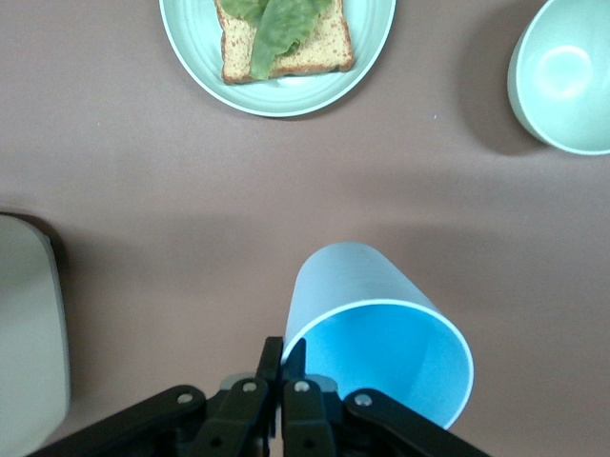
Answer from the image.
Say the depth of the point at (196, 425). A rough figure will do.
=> The depth is 0.11 m.
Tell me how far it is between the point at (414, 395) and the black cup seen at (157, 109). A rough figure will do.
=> I can't spot any black cup.
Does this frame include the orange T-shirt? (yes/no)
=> No.
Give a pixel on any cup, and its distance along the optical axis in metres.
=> (377, 320), 0.22 m
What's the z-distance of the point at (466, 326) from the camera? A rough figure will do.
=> 0.39 m from the camera.
